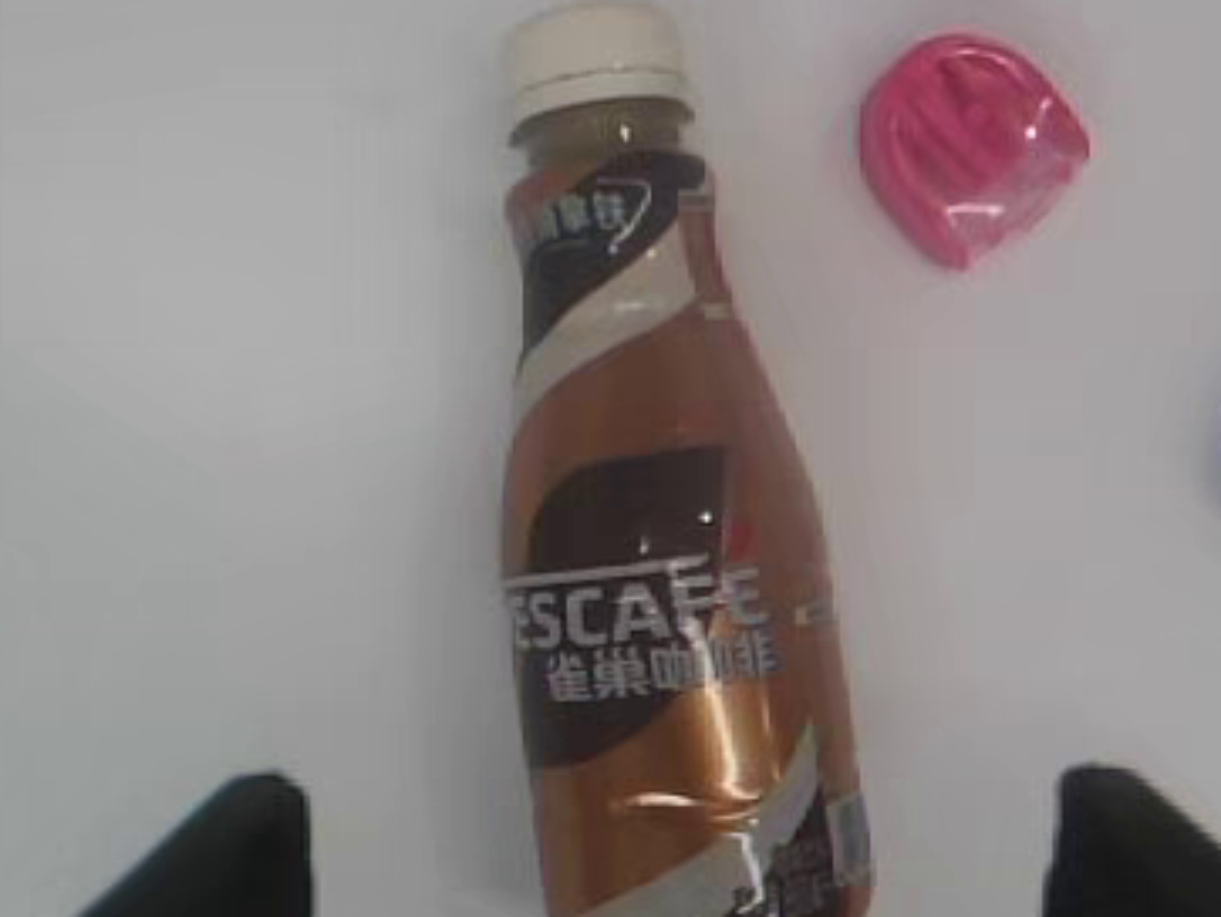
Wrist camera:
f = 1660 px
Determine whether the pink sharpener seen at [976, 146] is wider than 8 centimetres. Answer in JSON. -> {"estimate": false}
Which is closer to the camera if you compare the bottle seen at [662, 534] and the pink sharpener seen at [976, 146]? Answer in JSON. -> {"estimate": "bottle"}
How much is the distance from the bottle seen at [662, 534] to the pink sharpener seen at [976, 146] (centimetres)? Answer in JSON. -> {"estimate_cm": 10.5}
